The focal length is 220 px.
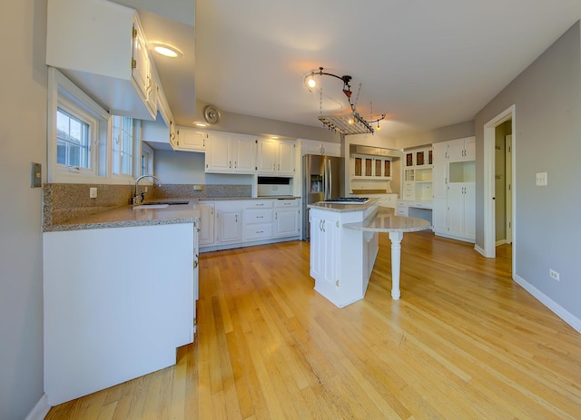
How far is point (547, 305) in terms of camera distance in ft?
6.53

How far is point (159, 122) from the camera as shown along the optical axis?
2809 millimetres

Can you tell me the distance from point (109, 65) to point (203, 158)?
312 cm

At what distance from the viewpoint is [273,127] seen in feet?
14.0

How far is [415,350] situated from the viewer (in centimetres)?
144

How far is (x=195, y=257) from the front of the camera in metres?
1.56

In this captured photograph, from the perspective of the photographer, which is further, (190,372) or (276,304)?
(276,304)

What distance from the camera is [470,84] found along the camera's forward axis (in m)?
2.87

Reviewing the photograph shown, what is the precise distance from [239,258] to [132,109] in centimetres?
239

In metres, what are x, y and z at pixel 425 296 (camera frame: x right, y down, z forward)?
(1.35, 0.86, 2.17)

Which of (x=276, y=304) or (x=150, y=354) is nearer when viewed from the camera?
(x=150, y=354)

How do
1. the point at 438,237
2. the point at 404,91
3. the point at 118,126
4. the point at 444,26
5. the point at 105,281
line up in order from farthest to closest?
1. the point at 438,237
2. the point at 404,91
3. the point at 118,126
4. the point at 444,26
5. the point at 105,281

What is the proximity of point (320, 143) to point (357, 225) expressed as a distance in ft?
10.9

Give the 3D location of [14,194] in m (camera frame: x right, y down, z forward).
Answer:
(-1.13, -0.06, 0.89)

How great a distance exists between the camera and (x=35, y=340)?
101cm

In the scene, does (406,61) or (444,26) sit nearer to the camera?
(444,26)

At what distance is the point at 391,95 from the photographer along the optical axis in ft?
10.6

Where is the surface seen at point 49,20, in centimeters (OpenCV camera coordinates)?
(-121, -95, 109)

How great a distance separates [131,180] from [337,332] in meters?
2.69

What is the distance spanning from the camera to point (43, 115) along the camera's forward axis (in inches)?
42.4

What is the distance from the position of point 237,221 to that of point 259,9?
304 cm

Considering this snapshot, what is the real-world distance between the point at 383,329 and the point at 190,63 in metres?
2.73

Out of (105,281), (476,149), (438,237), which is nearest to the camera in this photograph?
(105,281)
